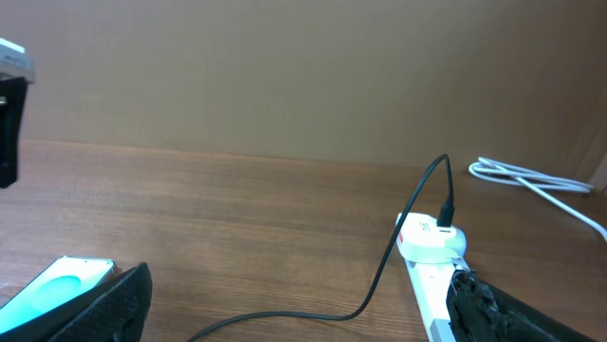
left/right shift for the phone: 0.239 metres left
gripper advance needed to reach the phone: 0.170 metres
